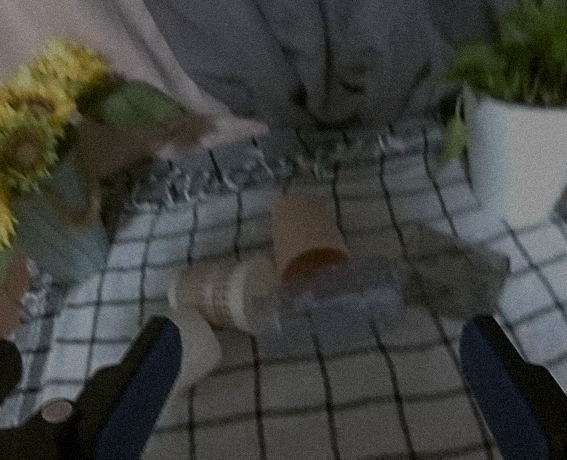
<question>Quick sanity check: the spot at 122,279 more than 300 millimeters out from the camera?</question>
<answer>Yes</answer>
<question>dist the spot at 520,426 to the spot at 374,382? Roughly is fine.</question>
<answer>294 millimeters</answer>
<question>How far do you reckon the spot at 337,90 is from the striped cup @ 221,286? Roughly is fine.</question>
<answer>312 millimeters</answer>
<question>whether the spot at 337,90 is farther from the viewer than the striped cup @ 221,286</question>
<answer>Yes</answer>
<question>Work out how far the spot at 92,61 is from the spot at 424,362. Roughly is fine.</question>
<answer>451 millimeters</answer>
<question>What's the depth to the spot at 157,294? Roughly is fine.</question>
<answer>476 millimeters</answer>
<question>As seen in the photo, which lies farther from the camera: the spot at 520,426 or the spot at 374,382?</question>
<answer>The spot at 374,382</answer>
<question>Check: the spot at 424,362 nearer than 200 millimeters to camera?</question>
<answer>No</answer>
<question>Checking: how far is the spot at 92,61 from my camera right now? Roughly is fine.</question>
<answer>424 millimeters</answer>
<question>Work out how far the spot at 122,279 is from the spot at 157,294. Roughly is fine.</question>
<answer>61 millimeters</answer>
